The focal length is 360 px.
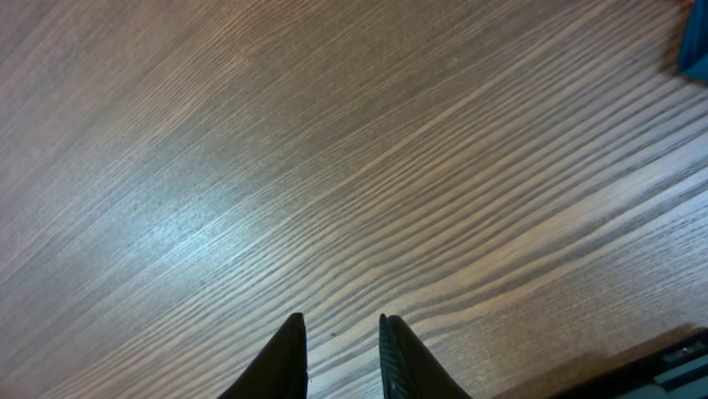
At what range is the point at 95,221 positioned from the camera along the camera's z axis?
0.337 meters

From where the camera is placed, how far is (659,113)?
9.27 inches

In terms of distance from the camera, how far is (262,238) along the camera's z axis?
1.000 feet

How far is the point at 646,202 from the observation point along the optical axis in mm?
244

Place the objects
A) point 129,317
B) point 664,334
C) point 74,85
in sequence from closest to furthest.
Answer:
point 664,334, point 74,85, point 129,317

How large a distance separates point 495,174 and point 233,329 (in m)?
0.258

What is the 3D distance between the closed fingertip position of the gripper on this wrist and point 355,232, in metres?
0.193

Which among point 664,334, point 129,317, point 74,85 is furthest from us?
point 129,317

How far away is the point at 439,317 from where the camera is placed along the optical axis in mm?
284

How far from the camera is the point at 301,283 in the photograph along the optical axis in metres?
0.303

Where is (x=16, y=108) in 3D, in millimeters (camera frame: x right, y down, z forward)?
(-317, -86, 337)

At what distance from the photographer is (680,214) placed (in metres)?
0.241

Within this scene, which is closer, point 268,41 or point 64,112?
point 268,41

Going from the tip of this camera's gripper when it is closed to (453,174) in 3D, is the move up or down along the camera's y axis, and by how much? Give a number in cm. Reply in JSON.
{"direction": "up", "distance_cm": 5.3}

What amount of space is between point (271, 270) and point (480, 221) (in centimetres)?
17.5

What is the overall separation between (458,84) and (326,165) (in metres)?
0.115

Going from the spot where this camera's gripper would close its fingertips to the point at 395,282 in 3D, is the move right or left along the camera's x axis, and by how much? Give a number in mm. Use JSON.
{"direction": "right", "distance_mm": 36}

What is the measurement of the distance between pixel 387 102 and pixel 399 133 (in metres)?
0.025

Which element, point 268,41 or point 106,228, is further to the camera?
point 106,228

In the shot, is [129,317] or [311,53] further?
[129,317]

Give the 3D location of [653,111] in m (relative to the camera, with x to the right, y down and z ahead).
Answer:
(0.201, -0.058, 0.236)

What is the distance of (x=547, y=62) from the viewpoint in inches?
9.63

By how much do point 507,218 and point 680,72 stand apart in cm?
14.2

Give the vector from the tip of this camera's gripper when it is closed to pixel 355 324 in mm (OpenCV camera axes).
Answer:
(4, 70, 204)

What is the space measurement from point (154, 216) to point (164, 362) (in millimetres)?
143

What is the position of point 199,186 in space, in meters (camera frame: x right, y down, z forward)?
(-0.131, -0.010, 0.310)

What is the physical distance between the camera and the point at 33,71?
0.328m
